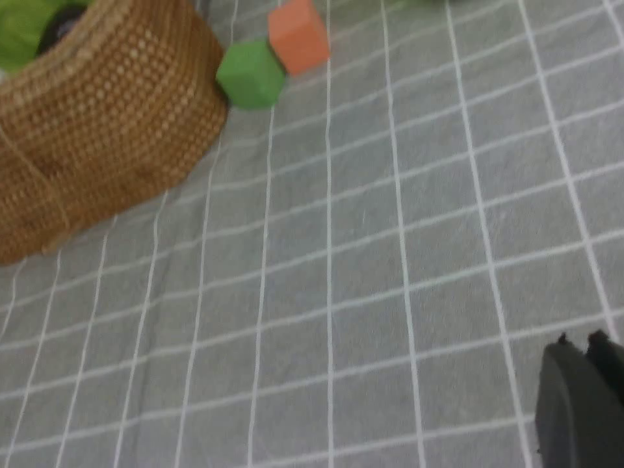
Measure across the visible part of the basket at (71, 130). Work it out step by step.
Actual size: about 13.0 cm
Edge pixels: (25, 67), (126, 209)
Apparent size = sqrt((126 - 25)^2 + (209 - 67)^2) = 174 px
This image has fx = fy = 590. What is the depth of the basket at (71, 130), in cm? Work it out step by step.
Distance = focal length * actual size / apparent size = 590 * 13.0 / 174 = 44.1 cm
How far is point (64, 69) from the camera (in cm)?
38.2
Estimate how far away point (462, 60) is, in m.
0.403
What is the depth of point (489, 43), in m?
0.399
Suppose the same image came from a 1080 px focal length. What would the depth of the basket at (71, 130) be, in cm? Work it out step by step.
Distance = focal length * actual size / apparent size = 1080 * 13.0 / 174 = 80.7 cm
